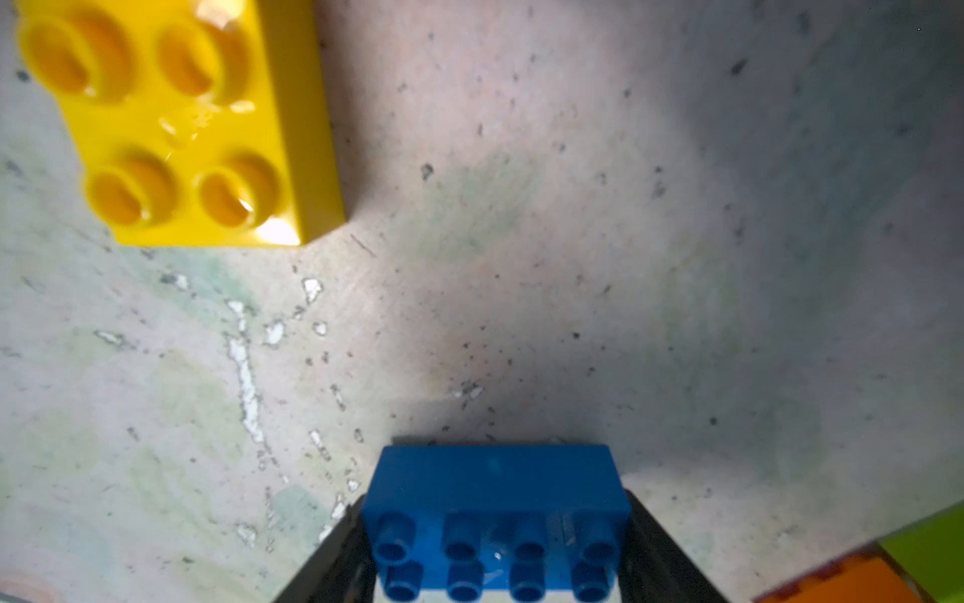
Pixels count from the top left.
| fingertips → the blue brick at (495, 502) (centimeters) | 1.8 |
